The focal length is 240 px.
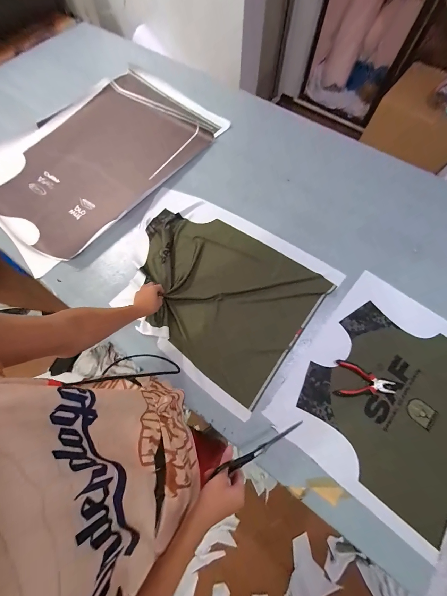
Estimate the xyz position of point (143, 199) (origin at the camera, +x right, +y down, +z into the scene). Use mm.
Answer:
(-300, -372, 894)

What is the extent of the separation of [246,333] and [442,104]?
6.724ft

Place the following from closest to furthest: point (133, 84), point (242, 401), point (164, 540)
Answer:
point (164, 540), point (242, 401), point (133, 84)

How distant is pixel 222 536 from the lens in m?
1.098

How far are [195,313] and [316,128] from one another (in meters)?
0.979

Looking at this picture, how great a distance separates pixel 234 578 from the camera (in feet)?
3.469

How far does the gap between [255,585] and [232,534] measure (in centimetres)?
20.4

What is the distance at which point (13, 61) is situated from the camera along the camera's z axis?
1589mm

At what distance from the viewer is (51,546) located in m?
0.178

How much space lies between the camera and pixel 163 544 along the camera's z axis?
0.370 m

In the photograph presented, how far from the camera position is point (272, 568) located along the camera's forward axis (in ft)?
3.476

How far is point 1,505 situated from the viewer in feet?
0.525

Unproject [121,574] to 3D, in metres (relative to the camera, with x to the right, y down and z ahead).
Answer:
(-0.112, 0.304, 0.261)

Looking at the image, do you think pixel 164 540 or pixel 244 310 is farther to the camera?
pixel 244 310

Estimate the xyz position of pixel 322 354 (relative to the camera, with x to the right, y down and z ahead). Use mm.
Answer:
(297, 169, 708)

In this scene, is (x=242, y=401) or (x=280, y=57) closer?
(x=242, y=401)

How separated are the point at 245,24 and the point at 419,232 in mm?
1276

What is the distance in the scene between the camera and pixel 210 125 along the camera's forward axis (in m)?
1.091

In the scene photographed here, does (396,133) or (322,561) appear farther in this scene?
(396,133)

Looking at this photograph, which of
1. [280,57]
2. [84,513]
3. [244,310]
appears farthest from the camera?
[280,57]

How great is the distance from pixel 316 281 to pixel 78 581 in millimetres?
790

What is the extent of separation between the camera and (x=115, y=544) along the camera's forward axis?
0.237 meters

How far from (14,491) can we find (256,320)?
2.074ft
